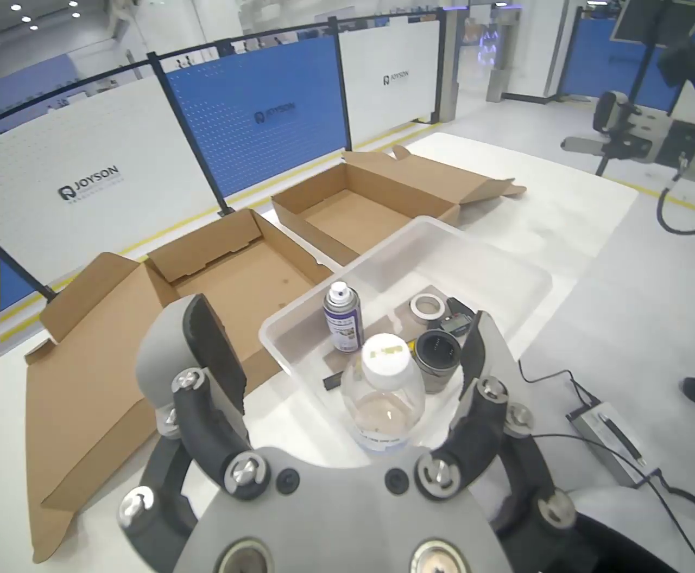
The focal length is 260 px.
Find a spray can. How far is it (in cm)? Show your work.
Location: (342, 318)
Endpoints: (326, 319), (361, 315)
Size in the image = sqrt((361 - 326)^2 + (319 - 315)^2) = 35 px
Physical size ≈ 4.2 cm
Distance = focal length * physical size / size in the image = 260 * 4.2 / 35 = 31.2 cm
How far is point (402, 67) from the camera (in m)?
2.576
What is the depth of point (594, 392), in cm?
94.0
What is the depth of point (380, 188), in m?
0.583
